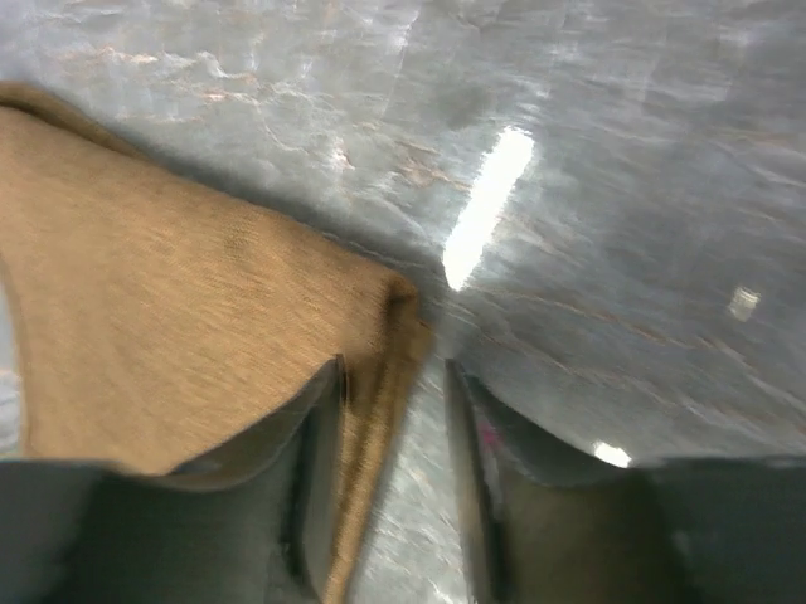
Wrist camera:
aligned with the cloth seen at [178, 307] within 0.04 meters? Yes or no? No
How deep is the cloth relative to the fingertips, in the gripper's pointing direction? Approx. 0.048 meters
